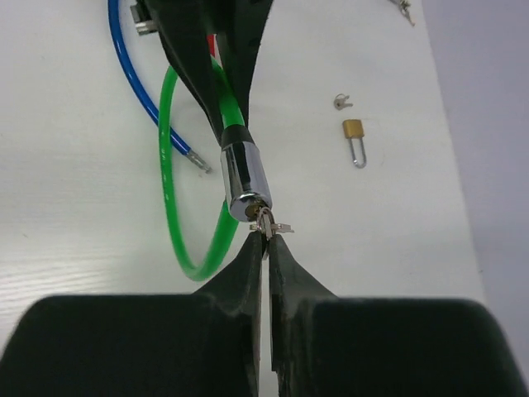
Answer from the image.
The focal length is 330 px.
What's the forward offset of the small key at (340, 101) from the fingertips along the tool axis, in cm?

35.2

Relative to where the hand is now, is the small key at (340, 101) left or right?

right

